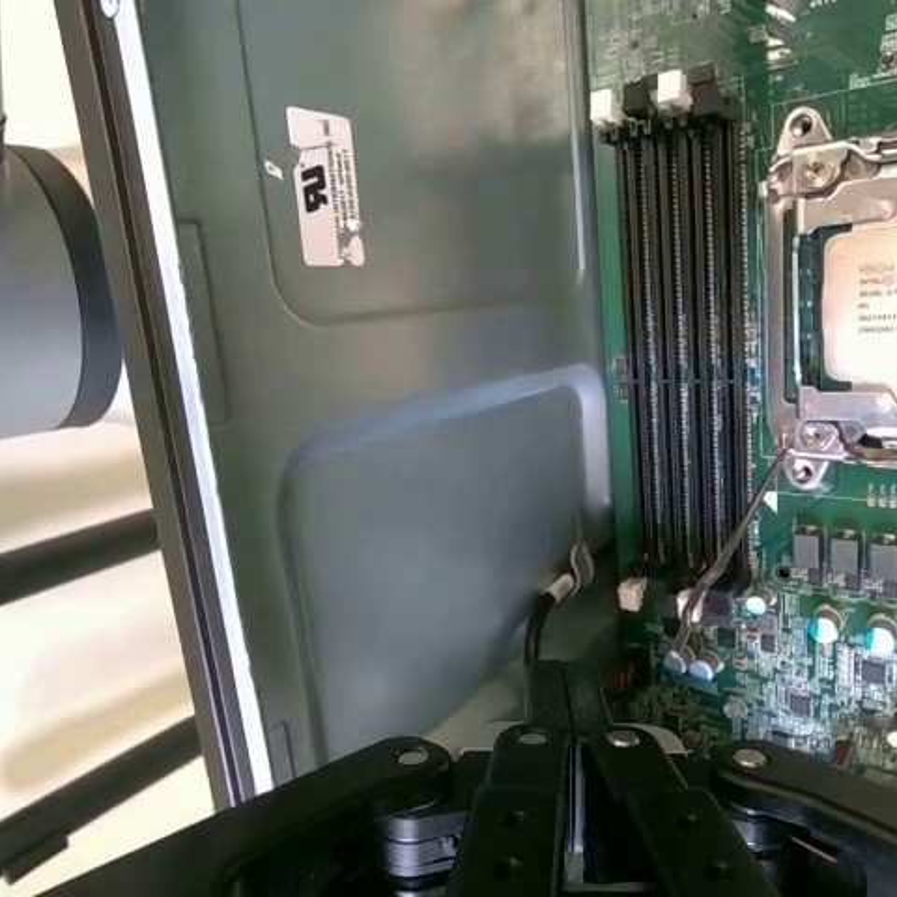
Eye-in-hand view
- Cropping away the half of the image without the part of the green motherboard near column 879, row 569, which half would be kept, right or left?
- right
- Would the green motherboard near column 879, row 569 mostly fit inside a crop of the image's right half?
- yes
